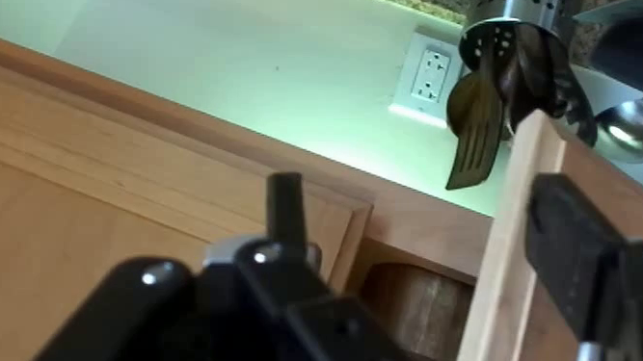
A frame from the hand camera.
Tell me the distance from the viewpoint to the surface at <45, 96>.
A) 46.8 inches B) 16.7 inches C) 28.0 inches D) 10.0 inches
B
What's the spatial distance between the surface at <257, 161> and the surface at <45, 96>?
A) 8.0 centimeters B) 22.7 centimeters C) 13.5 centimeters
C
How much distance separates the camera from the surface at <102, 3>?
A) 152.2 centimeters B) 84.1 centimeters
B
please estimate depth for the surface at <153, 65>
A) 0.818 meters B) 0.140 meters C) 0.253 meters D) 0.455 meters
A
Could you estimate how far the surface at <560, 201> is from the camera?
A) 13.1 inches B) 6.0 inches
B
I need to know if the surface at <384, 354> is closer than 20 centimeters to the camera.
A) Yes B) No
A
